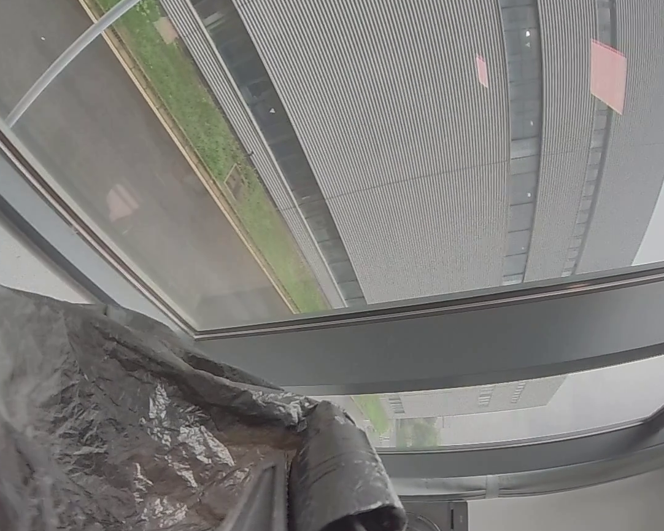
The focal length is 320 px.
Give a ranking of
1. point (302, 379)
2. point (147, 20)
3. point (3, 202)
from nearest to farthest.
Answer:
point (147, 20) → point (3, 202) → point (302, 379)

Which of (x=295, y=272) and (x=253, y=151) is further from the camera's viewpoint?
(x=295, y=272)

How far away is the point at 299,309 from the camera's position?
708mm

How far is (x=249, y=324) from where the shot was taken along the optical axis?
0.769 meters

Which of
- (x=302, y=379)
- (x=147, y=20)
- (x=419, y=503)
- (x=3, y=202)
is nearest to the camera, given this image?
(x=147, y=20)

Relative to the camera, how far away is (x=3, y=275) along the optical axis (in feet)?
1.244

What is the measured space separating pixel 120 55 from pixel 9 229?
1.250 feet

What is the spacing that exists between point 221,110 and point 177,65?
0.083 metres

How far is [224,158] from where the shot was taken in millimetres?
443

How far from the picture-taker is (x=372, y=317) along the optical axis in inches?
27.25

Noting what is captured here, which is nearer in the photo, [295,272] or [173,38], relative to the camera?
[173,38]

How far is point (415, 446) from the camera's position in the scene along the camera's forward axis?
65.86 inches

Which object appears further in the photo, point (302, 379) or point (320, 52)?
point (302, 379)

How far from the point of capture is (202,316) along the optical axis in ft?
2.513

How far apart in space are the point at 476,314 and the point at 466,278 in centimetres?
8.6

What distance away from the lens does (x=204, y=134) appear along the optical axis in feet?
1.351

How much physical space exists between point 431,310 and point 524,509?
85.77 inches

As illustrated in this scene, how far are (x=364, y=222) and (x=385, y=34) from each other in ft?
0.934

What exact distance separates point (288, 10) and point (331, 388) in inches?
25.80

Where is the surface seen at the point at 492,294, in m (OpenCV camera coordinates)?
(0.340, 0.056, 0.642)

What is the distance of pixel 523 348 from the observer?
570mm

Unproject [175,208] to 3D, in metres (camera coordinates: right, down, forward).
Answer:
(-0.269, -0.104, 0.510)

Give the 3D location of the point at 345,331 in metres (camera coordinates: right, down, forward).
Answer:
(0.030, 0.145, 0.690)
